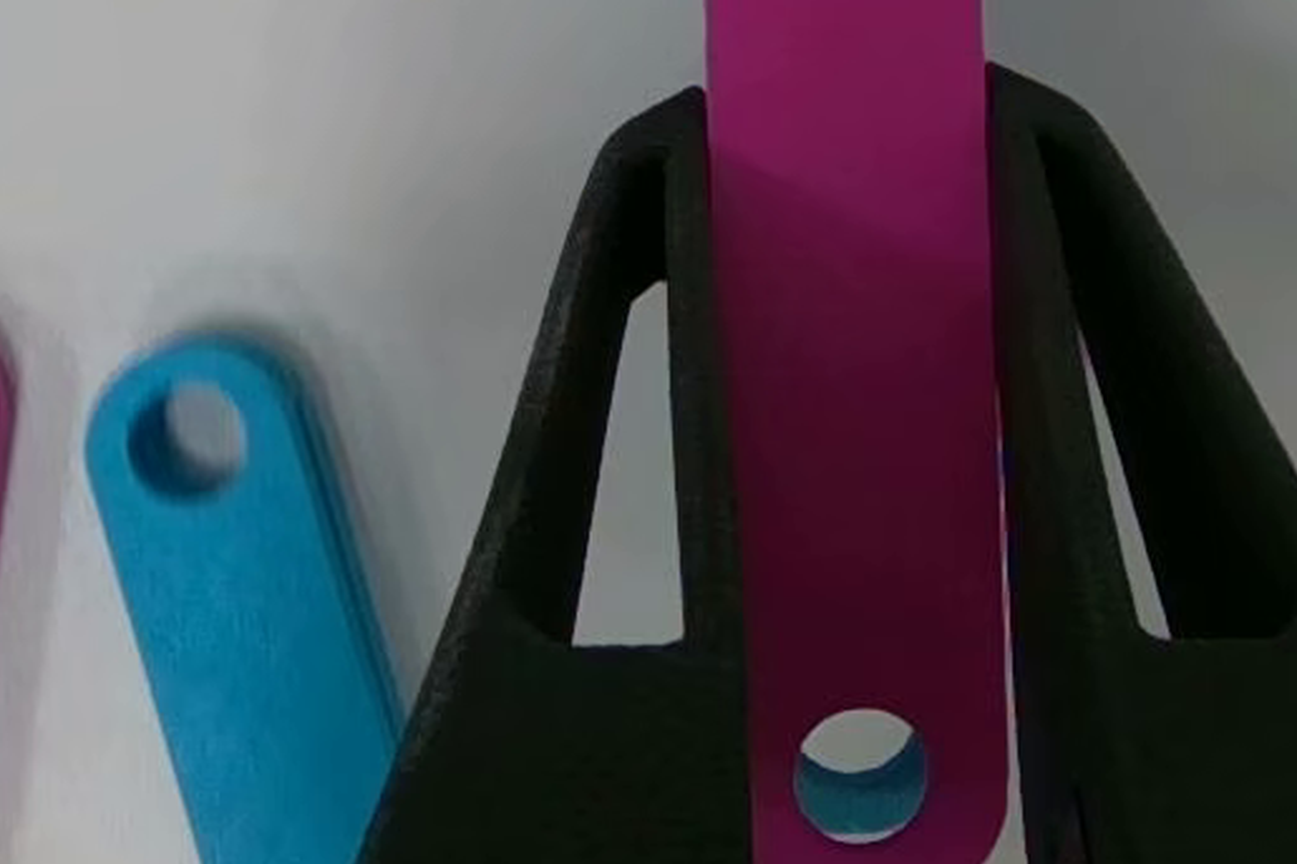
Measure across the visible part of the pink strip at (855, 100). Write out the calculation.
Real size ≈ 2.0 cm
Opposite edges: (705, 106), (987, 95)
Size in the image = √((987 − 705)² + (106 − 95)²) = 282 px
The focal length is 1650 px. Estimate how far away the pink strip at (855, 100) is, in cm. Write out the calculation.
Distance = focal length × real size ÷ size in the image = 1650 × 2.0 ÷ 282 = 11.7 cm
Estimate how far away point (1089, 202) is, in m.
0.117
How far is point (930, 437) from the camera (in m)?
0.119
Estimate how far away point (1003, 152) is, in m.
0.118
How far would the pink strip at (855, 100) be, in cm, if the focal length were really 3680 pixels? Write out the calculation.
Distance = focal length × real size ÷ size in the image = 3680 × 2.0 ÷ 282 = 26.1 cm
